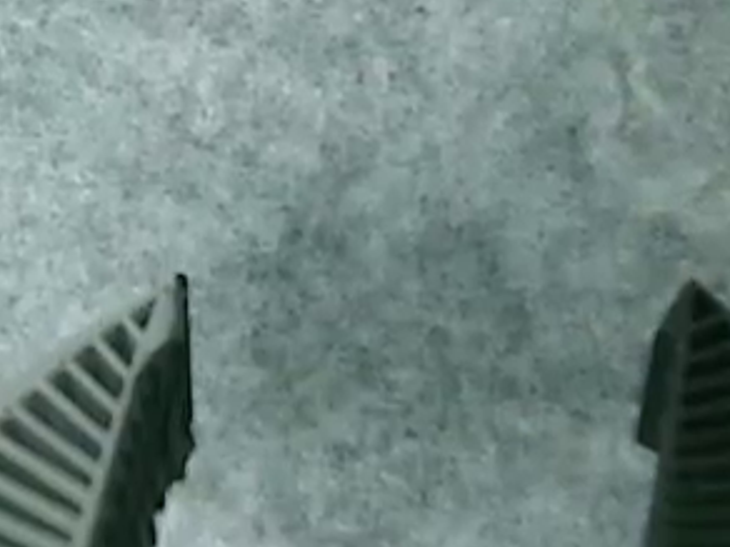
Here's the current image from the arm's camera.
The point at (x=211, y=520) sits 5.9 inches from the camera.
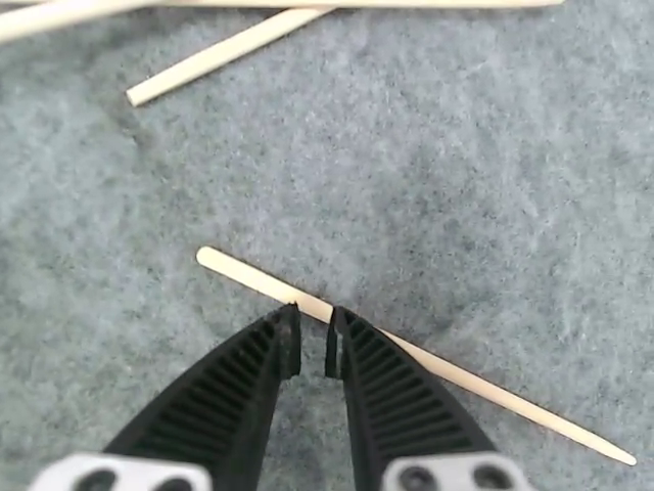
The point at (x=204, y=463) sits 3.0 inches from the camera.
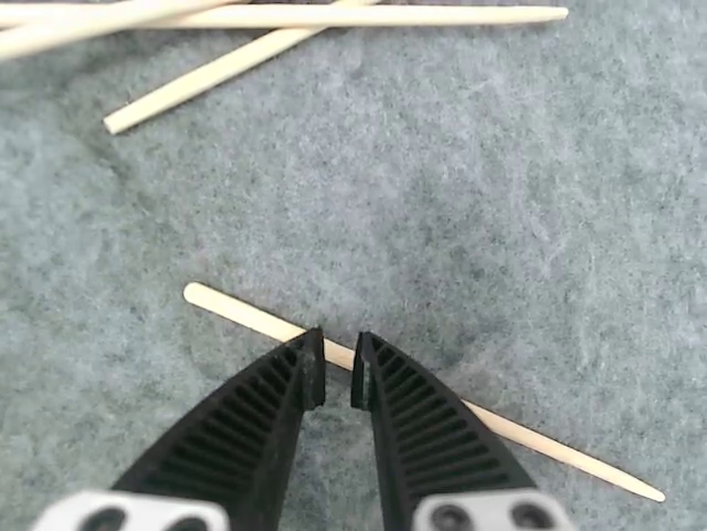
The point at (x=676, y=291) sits 8.2 inches from the camera.
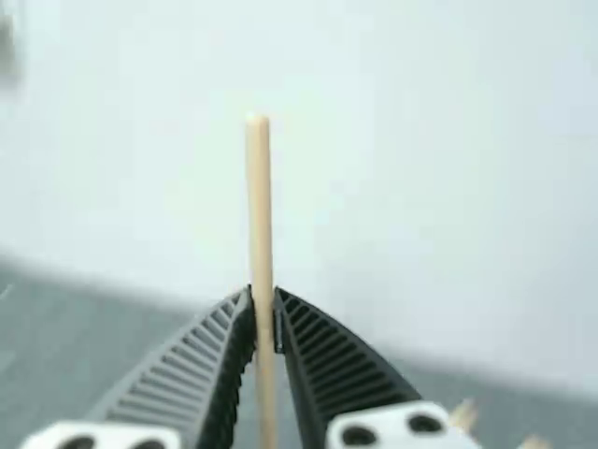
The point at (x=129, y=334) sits 18.4 inches from the camera.
